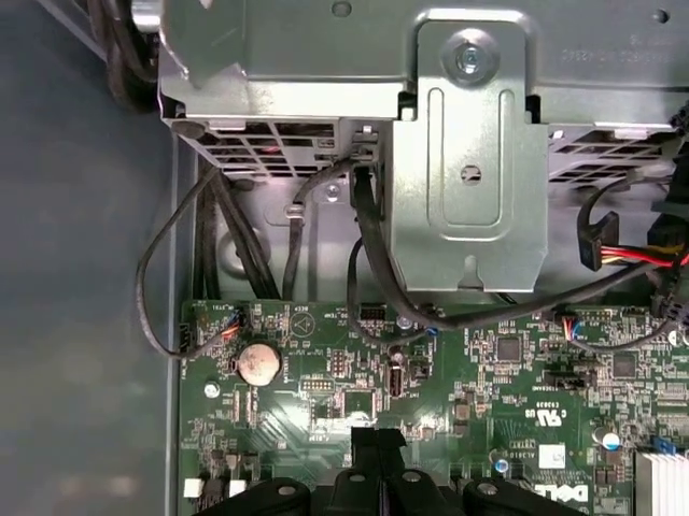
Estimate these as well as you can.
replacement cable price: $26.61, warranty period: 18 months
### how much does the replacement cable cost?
the replacement cable costs $26.61.

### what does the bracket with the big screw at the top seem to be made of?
it looks like it's made of metal.

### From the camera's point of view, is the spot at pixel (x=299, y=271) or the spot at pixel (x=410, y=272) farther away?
the spot at pixel (x=299, y=271)

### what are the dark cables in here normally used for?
they're normally used to carry power or data between parts.

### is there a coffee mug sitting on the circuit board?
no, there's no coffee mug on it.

